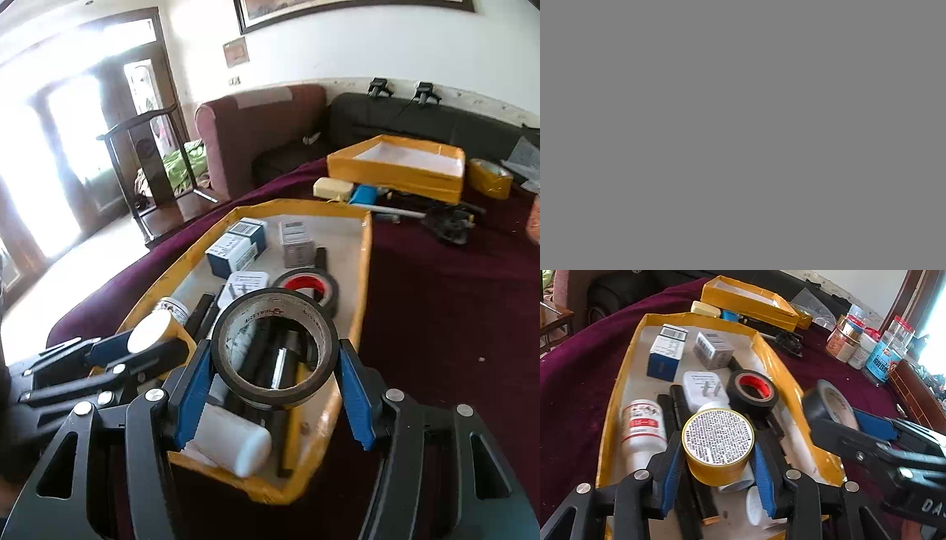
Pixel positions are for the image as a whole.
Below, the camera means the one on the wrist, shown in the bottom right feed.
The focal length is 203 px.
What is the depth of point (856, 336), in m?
0.452
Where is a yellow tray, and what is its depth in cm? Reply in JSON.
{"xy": [614, 399], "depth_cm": 14.4}
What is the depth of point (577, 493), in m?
0.060
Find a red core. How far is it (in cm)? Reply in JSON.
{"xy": [753, 390], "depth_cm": 23.5}
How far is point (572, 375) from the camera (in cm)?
18.3
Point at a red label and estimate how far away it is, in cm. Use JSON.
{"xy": [644, 423], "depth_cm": 14.0}
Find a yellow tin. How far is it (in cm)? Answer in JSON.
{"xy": [717, 448], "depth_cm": 10.2}
